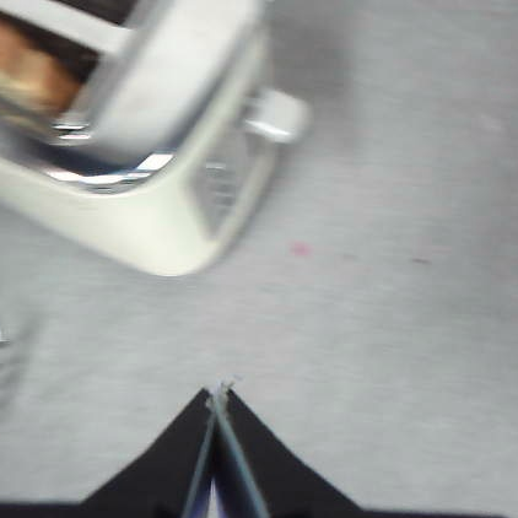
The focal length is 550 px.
In the wrist camera image, pointing straight at the toaster requires the gripper to move up.
In the photo, the toaster is found to the left of the gripper.
